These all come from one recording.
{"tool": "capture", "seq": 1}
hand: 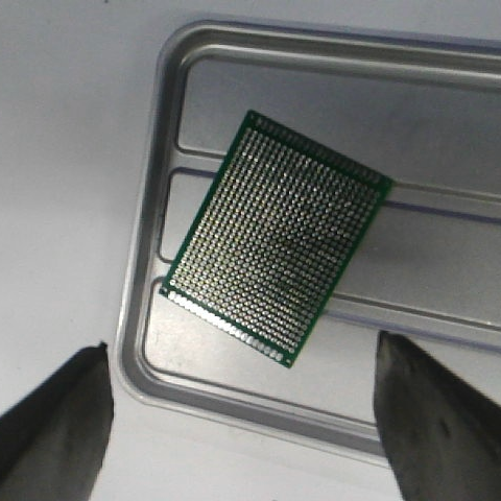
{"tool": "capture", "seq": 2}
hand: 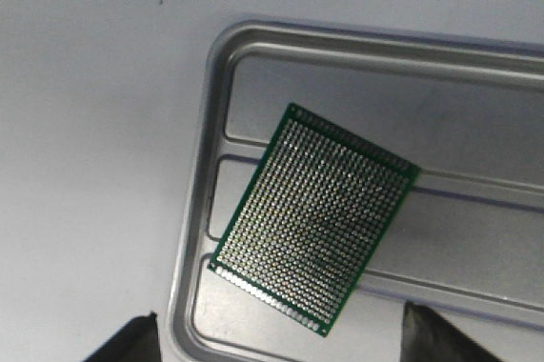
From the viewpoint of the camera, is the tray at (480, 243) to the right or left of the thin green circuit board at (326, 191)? right
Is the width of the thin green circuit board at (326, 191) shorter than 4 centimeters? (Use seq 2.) nope
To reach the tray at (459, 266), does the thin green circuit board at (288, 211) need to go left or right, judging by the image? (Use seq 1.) right
